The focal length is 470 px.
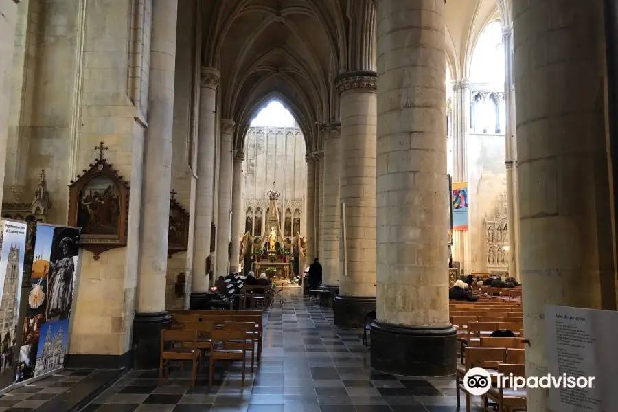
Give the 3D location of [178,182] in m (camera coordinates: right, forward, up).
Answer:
(-3.79, 13.59, 0.69)

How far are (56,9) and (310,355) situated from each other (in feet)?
26.2

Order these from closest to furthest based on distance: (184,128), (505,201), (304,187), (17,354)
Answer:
1. (17,354)
2. (184,128)
3. (505,201)
4. (304,187)

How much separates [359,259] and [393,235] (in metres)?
5.03

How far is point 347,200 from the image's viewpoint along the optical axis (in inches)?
537

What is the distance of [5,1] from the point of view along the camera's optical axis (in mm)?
4602

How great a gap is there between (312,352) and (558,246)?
264 inches

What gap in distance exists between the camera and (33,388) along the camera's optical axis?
6.38 m

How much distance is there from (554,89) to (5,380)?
700 cm

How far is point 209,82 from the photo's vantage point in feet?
54.7

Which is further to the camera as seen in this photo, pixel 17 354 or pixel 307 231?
pixel 307 231

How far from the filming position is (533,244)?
3.94 metres

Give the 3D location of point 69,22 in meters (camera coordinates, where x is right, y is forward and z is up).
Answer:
(-4.32, 8.46, 3.31)

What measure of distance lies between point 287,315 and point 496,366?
1076 centimetres

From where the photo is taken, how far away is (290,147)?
145ft

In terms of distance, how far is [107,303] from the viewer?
7773 mm

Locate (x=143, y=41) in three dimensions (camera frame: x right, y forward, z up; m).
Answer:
(-3.02, 8.58, 3.01)

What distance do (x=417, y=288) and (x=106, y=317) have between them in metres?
5.22

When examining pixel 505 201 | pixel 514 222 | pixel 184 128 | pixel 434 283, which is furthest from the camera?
pixel 505 201

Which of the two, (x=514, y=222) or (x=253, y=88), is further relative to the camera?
(x=253, y=88)

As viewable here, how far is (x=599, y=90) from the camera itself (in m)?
3.79

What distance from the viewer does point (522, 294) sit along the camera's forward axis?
416cm

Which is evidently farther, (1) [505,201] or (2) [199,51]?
(1) [505,201]
